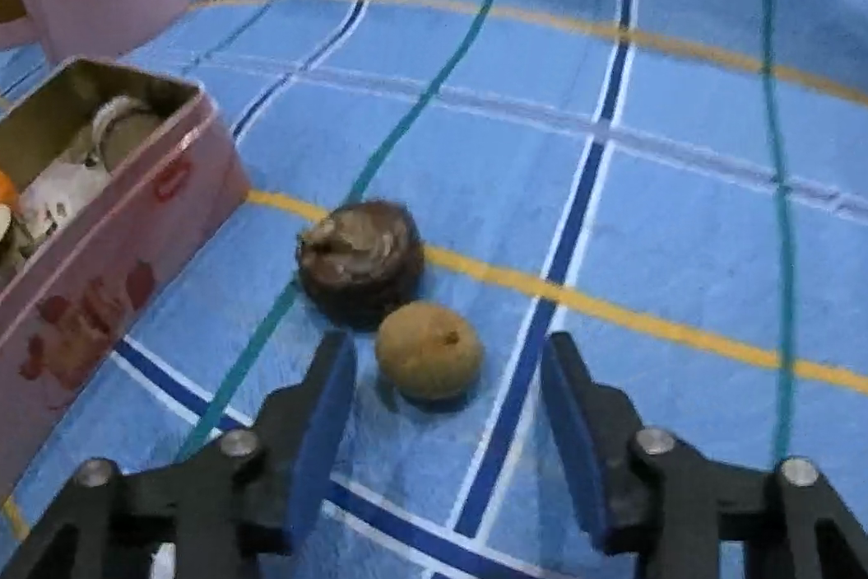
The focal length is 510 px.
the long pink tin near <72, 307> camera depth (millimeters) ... 128
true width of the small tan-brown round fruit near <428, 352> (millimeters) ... 28
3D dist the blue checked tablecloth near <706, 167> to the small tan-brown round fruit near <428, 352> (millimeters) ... 130
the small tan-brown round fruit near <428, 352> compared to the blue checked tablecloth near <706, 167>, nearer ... small tan-brown round fruit
